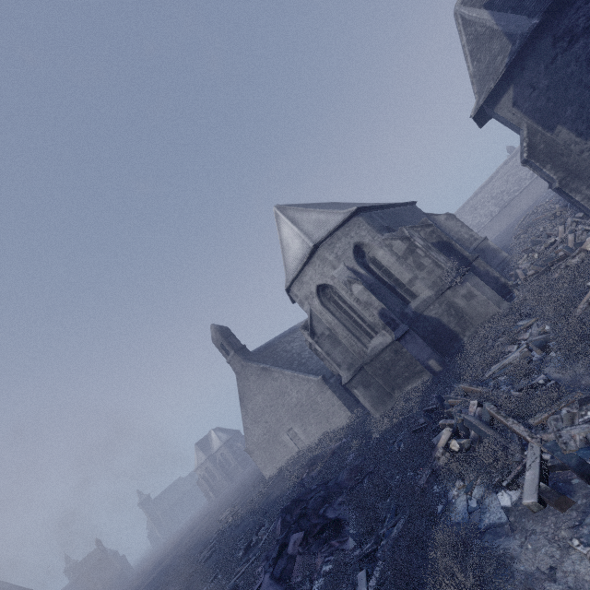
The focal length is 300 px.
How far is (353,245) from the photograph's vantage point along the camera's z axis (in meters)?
13.5

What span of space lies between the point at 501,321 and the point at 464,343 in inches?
71.8

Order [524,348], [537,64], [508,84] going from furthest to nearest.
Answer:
[508,84] → [537,64] → [524,348]

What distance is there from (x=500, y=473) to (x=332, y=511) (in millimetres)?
4975

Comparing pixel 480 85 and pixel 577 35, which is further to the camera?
pixel 480 85

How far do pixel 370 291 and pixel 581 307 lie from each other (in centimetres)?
627

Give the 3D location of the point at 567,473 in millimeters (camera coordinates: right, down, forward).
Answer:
(3777, 2473, 4090)

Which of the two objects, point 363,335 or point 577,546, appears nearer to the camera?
point 577,546

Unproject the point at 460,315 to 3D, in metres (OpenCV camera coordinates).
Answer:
(6.91, 0.87, 12.32)

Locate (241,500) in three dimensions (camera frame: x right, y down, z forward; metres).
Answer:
(-5.17, 20.02, 28.80)

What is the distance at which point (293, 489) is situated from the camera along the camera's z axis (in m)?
15.0

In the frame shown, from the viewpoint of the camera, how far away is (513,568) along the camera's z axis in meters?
3.53

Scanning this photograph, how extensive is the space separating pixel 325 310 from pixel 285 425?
45.2 ft

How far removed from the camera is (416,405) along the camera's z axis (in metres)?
10.3

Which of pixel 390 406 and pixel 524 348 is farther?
pixel 390 406

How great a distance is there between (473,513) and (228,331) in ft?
76.3

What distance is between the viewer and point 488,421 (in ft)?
19.3

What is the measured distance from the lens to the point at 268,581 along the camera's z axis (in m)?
7.58

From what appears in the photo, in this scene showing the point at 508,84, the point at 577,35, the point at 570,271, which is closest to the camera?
the point at 570,271

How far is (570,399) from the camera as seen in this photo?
4.85 m

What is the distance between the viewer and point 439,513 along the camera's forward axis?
5.32m

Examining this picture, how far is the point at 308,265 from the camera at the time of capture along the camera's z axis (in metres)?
14.1

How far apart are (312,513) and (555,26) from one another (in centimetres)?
1867
